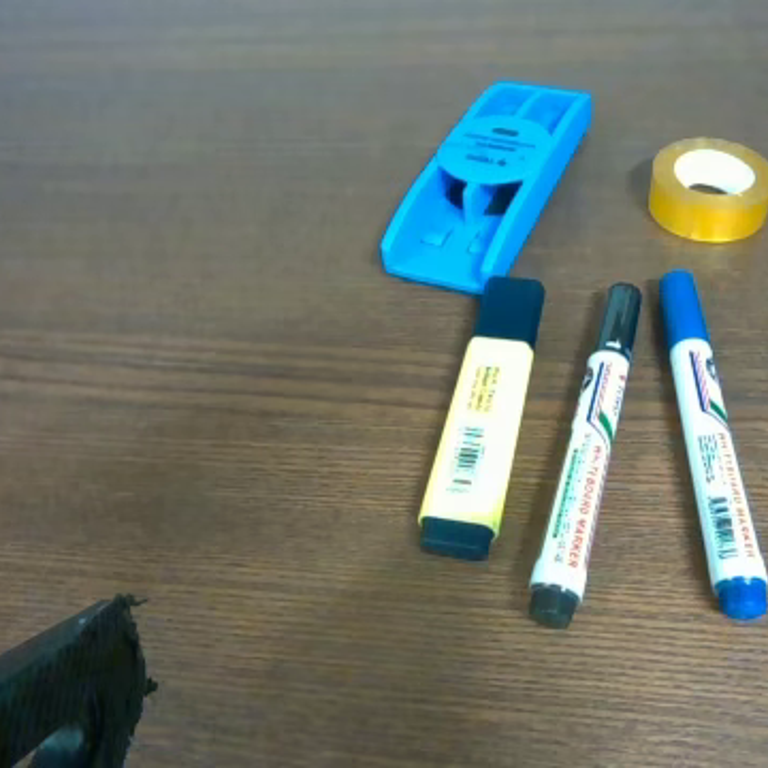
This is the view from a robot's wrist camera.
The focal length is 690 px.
[INFO] jaw tip to the black-capped marker at <583, 453> distance: 14.0 centimetres.
[INFO] left/right shift for the blue-capped marker at <709, 444>: 7.4 centimetres to the right.
[INFO] the yellow highlighter separation from fingertips: 14.2 centimetres.
